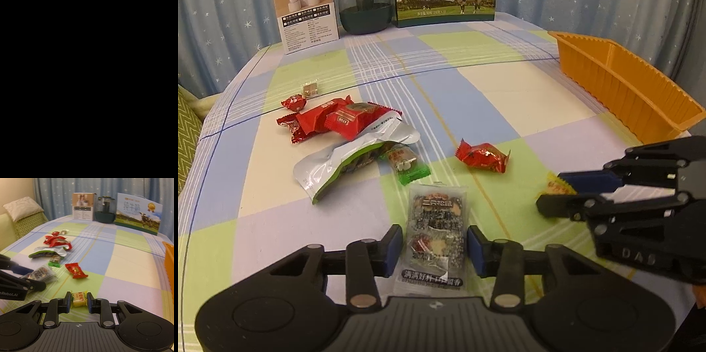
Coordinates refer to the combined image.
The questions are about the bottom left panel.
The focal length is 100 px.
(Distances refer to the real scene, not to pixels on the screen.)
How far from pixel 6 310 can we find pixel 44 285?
0.099m

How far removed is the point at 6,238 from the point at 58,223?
36.41 inches

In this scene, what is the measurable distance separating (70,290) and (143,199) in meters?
0.580

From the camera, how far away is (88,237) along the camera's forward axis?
14.82 inches

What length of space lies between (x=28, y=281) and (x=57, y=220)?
1.840 feet

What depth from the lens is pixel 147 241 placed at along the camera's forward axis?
0.396 m

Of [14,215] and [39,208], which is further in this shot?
[39,208]

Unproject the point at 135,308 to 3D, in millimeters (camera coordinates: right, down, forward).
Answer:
(43, 37, 74)

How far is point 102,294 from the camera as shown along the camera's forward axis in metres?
0.180

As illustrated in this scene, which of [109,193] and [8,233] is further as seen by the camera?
[8,233]

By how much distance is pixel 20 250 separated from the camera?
0.303 meters

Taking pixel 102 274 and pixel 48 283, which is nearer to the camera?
pixel 48 283

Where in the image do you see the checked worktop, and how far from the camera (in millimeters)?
[125,263], 257 millimeters

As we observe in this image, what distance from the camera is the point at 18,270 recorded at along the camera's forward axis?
0.166 meters

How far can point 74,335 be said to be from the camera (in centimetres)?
4.5

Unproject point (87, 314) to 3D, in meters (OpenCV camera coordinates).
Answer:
(0.001, 0.079, 0.147)

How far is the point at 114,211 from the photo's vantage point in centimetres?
51.8

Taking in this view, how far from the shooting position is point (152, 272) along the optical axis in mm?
233
